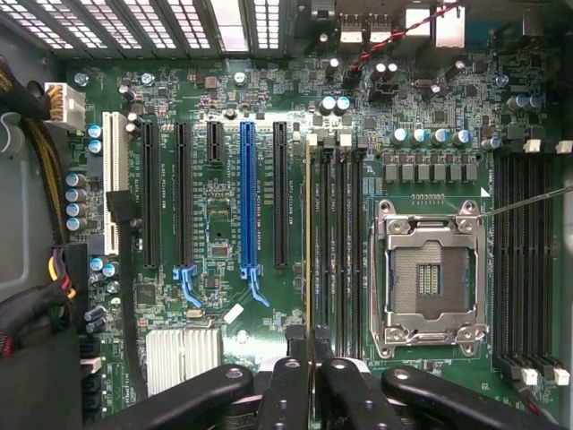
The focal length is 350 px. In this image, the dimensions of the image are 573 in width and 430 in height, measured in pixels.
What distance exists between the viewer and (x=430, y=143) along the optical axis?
23.1cm

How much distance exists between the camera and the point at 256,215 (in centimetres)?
22.9

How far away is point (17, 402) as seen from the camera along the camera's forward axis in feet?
0.514

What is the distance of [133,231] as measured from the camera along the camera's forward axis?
0.744ft

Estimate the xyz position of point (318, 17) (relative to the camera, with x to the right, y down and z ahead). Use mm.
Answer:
(19, -118, 205)

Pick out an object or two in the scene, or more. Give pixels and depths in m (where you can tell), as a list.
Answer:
- open CPU socket [430,278]: 0.231 m
- motherboard [215,260]: 0.229 m
- ram [309,260]
- silver heatsink [183,358]: 0.221 m

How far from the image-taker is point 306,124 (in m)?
0.229

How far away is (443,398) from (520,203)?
0.491 ft

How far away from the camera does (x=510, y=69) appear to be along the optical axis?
233 millimetres

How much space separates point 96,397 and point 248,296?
117mm

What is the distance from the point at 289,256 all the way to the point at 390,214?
0.071 metres

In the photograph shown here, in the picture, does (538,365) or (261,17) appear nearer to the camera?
(261,17)

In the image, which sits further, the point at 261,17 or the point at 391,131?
the point at 391,131

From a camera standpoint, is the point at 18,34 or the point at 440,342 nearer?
the point at 18,34

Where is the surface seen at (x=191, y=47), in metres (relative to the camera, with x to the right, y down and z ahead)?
(-0.058, -0.105, 0.213)

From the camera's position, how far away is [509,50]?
0.748 feet

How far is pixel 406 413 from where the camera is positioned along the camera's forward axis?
95mm

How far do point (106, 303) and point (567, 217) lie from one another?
311 millimetres
